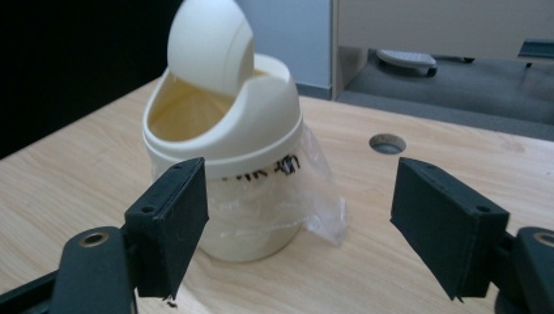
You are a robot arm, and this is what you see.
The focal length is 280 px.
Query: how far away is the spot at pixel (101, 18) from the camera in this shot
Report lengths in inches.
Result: 51.4 in.
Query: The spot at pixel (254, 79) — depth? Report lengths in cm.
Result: It's roughly 18.9 cm from the lens.
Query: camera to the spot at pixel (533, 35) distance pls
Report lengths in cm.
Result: Depth: 103.8 cm.
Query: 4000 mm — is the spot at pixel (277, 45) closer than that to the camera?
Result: yes
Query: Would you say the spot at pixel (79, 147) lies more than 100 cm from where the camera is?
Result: no
